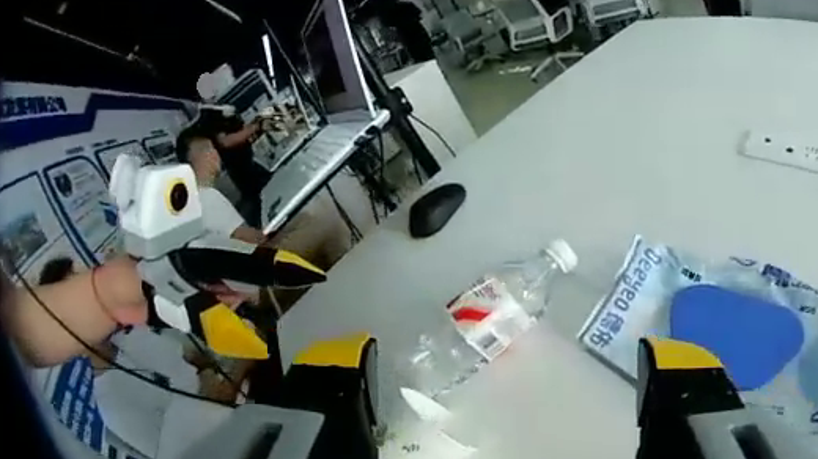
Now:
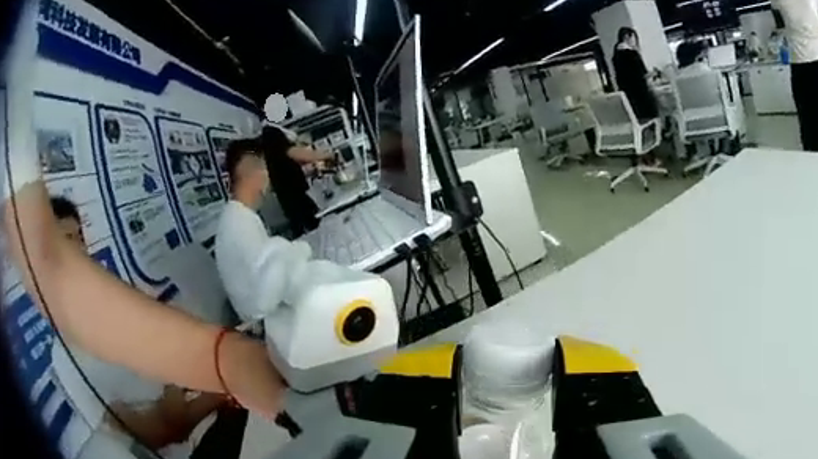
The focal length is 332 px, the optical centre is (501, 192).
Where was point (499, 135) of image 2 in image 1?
[416, 55]
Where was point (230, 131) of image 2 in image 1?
[162, 135]
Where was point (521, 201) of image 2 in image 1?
[448, 105]
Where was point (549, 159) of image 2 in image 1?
[469, 64]
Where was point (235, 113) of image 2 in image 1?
[161, 117]
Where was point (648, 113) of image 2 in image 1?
[557, 4]
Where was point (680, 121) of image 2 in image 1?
[588, 7]
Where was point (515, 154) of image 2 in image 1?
[434, 66]
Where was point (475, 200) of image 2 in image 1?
[404, 100]
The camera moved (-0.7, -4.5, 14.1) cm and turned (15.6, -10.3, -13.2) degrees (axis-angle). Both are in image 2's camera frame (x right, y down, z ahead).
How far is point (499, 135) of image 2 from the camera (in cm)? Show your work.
Match in image 1: (416, 55)
Lens distortion: too large to triangulate
Depth by eye ≈ 519.4 cm
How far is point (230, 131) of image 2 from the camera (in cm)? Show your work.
Match in image 1: (162, 135)
Lens distortion: too large to triangulate
Depth by eye ≈ 299.7 cm
